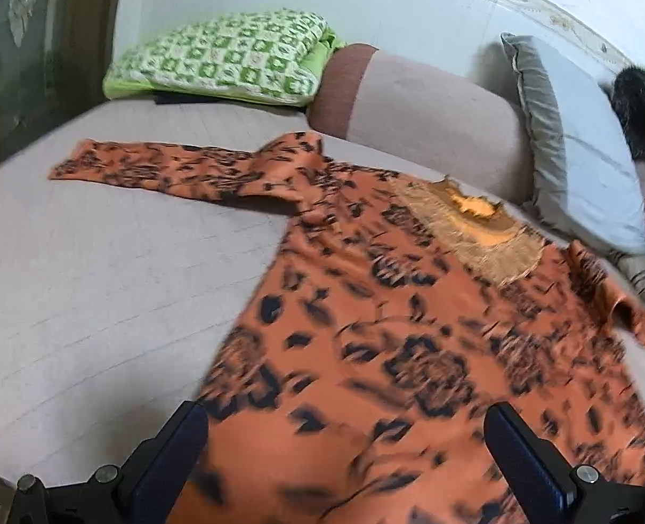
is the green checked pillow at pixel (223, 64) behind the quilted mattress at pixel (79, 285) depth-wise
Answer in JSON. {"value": true}
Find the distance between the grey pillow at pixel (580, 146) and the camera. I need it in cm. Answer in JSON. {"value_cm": 52.6}
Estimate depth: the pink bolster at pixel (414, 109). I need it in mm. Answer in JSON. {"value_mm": 662}
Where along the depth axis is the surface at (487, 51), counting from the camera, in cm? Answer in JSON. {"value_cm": 75.4}
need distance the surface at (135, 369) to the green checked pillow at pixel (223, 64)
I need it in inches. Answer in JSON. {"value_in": 26.0}
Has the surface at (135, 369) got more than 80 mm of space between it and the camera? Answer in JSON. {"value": true}
